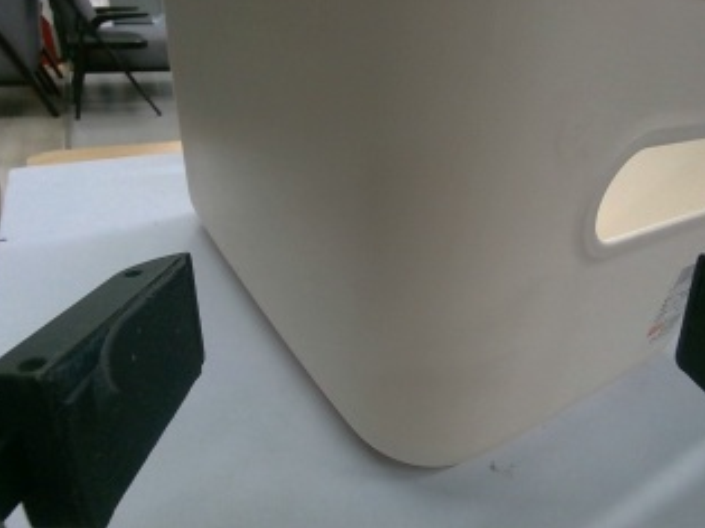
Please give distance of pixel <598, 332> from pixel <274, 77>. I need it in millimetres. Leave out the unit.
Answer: 142
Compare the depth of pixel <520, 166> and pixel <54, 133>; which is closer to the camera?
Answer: pixel <520, 166>
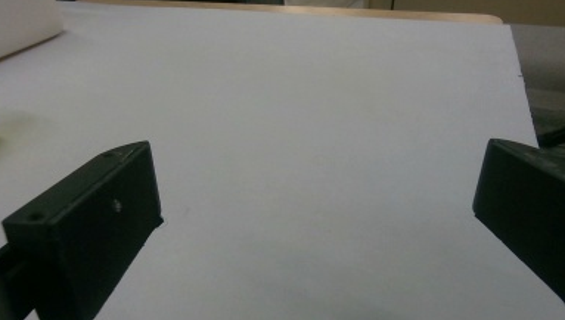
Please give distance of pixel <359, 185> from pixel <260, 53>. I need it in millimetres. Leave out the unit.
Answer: 210
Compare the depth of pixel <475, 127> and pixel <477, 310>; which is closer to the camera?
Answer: pixel <477, 310>
